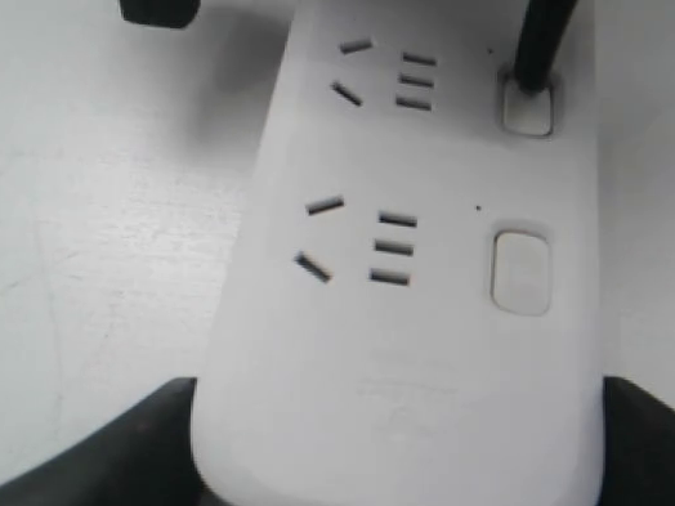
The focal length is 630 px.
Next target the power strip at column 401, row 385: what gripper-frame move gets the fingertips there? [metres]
Left by 0.001 metres; up by 0.017 metres; back by 0.006 metres

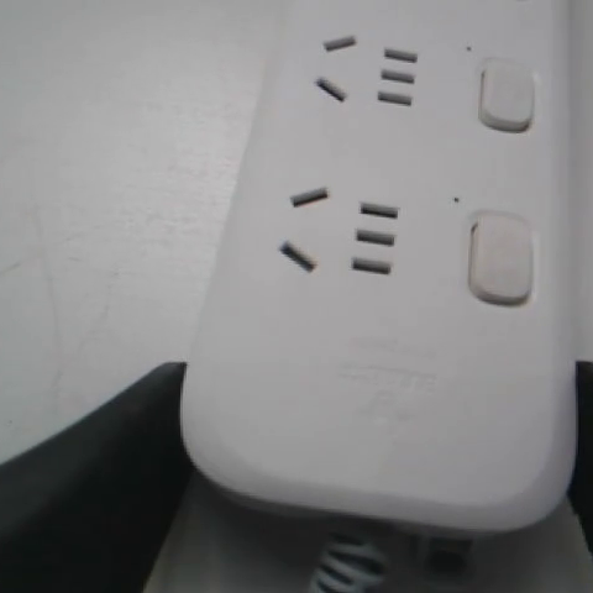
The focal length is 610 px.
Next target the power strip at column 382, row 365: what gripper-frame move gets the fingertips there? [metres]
Left by 0.001 metres; up by 0.018 metres; back by 0.005 metres

